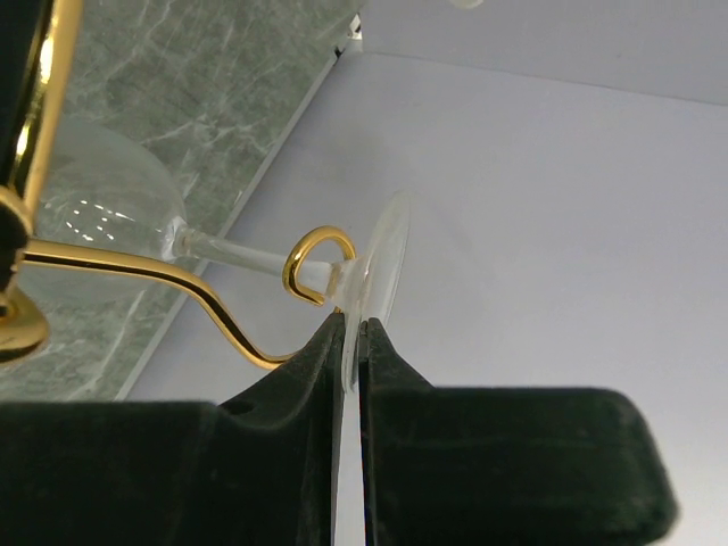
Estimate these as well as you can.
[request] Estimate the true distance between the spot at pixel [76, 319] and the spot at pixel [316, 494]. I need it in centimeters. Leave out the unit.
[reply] 36.8
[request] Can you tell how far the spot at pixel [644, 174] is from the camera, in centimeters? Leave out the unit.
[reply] 38.9
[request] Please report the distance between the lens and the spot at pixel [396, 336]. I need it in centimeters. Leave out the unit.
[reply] 40.5
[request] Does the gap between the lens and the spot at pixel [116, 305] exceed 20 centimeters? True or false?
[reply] True
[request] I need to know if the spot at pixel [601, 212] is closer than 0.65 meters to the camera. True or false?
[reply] True
